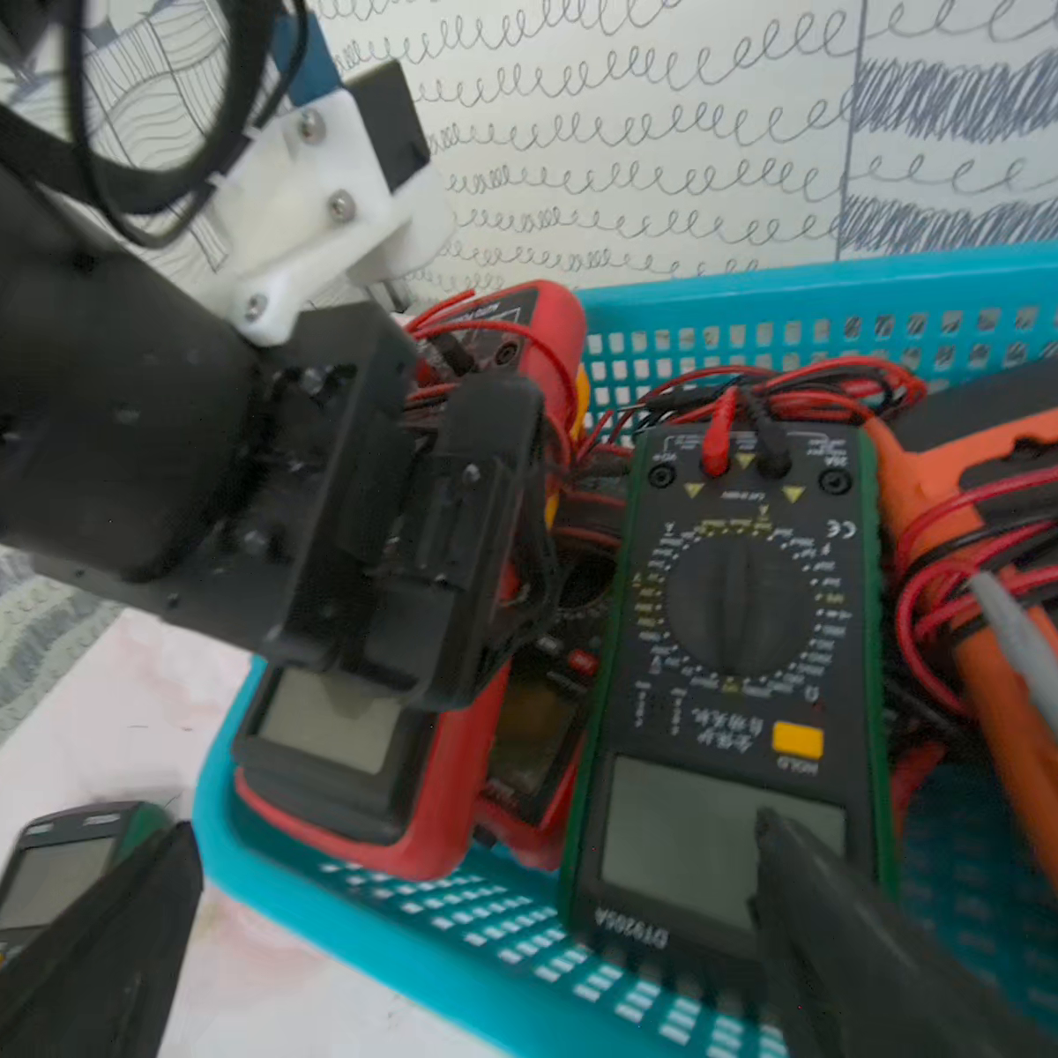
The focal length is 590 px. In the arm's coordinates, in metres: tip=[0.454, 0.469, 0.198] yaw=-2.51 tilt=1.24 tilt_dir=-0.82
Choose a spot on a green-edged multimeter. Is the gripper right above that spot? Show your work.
Green-edged multimeter: at (733, 658)
Where the gripper would land: (581, 959)
Offset right in the picture ≈ 0.058 m
Offset up in the picture ≈ 0.068 m
Picture right, in the arm's axes = (cos(yaw), sin(yaw)) = (cos(-2.51), sin(-2.51)) = (-0.807, -0.590)
Picture up, in the arm's axes = (-sin(yaw), cos(yaw)) = (0.590, -0.807)
Move = offset right × picture right + offset up × picture up = 0.058 × (-0.807, -0.590) + 0.068 × (0.590, -0.807) = (-0.007, -0.089) m
New position = tip + move = (0.454, 0.469) + (-0.007, -0.089) = (0.447, 0.380) m
Length of the move = √((-0.007)² + (-0.089)²) = 0.089 m
Lined up (within 0.02 m)? 0.089 ≥ 0.02, so no
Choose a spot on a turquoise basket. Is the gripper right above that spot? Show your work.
Turquoise basket: at (908, 282)
Where the gripper would land: (581, 959)
Offset right in the picture ≈ 0.154 m
Offset up in the picture ≈ 0.183 m
Picture right, in the arm's axes = (cos(yaw), sin(yaw)) = (cos(-2.51), sin(-2.51)) = (-0.807, -0.590)
Picture up, in the arm's axes = (-sin(yaw), cos(yaw)) = (0.590, -0.807)
Move = offset right × picture right + offset up × picture up = 0.154 × (-0.807, -0.590) + 0.183 × (0.590, -0.807) = (-0.016, -0.239) m
New position = tip + move = (0.454, 0.469) + (-0.016, -0.239) = (0.438, 0.230) m
Length of the move = √((-0.016)² + (-0.239)²) = 0.240 m
Lined up (within 0.02 m)? 0.240 ≥ 0.02, so no
